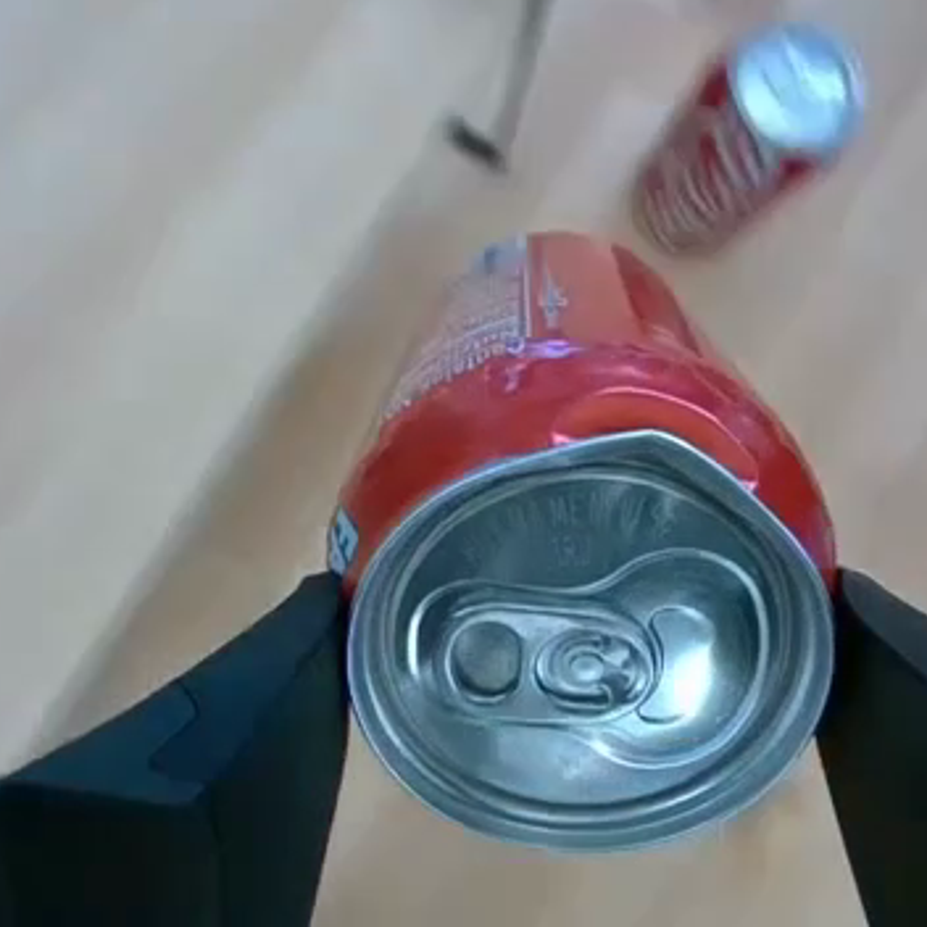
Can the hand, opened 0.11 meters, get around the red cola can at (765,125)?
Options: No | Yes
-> Yes
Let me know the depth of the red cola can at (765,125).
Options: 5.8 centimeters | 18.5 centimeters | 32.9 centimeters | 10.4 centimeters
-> 32.9 centimeters
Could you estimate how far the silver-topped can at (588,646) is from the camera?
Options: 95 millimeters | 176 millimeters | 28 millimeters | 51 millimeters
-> 95 millimeters
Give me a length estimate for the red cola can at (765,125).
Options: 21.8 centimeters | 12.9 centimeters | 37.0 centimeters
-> 12.9 centimeters
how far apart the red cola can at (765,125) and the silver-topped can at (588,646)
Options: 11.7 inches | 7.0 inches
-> 11.7 inches
